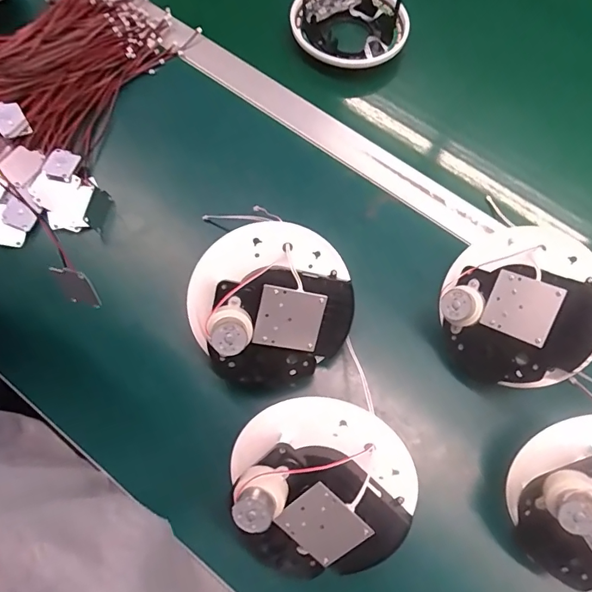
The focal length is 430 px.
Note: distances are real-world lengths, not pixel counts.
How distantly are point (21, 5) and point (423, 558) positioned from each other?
702mm

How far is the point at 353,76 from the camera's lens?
0.505 m

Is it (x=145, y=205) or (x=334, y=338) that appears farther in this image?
(x=145, y=205)

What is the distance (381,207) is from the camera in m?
0.424

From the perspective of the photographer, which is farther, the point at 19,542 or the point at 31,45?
the point at 31,45

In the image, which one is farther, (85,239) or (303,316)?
(85,239)

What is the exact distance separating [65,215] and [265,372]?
0.785ft

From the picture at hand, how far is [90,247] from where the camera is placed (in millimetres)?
420

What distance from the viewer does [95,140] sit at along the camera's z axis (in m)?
0.447

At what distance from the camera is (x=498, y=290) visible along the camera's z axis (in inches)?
12.59

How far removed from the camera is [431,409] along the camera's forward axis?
1.155 ft

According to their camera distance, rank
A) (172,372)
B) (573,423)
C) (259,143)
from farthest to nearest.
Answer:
(259,143), (172,372), (573,423)

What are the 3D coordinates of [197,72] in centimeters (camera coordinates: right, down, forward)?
(-11.0, -25.3, 50.3)

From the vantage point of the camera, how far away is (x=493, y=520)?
0.315 m

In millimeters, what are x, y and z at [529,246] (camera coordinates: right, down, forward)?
(186, -39, 332)

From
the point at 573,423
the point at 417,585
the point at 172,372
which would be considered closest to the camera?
the point at 573,423

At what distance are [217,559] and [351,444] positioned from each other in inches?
5.42

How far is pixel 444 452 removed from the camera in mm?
339

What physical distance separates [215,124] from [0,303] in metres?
0.276

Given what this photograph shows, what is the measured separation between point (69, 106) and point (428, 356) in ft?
1.407

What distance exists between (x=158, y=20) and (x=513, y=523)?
0.610m

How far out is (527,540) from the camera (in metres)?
0.299

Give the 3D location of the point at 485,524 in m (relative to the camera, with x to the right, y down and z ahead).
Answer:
(0.144, 0.173, 0.316)
